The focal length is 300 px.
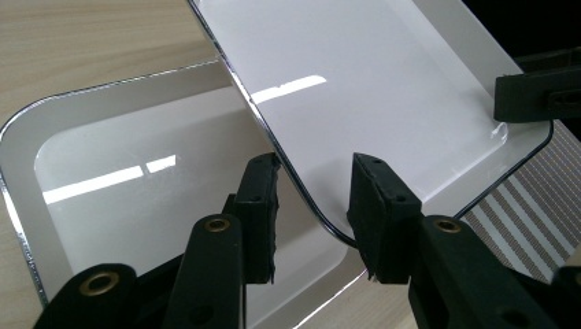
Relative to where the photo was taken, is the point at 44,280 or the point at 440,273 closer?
the point at 440,273

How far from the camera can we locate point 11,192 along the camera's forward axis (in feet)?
0.409

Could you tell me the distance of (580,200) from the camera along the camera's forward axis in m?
0.295

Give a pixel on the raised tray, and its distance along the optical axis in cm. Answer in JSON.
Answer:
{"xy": [384, 89], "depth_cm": 14.6}

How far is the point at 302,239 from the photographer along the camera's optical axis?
0.581ft

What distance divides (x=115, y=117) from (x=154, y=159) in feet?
0.111

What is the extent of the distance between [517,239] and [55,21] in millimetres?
375

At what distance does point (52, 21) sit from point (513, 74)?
11.04 inches

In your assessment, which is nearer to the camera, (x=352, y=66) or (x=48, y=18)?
(x=352, y=66)

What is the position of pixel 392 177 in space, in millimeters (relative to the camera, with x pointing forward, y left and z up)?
(82, -28, -4)

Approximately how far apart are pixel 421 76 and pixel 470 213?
0.136 metres

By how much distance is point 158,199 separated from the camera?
16.0cm

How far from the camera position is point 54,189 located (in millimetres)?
144

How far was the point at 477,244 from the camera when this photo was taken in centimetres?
6.0

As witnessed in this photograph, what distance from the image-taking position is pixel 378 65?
0.153 metres

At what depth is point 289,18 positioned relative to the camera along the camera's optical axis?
144 millimetres

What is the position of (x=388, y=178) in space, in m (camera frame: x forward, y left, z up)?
(0.081, -0.027, -0.004)

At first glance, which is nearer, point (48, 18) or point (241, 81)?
point (241, 81)
